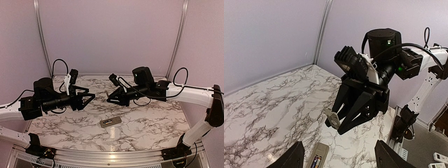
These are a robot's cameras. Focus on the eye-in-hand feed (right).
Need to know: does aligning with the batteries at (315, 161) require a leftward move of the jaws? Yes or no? Yes
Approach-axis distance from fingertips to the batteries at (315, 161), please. About 12.7 centimeters.
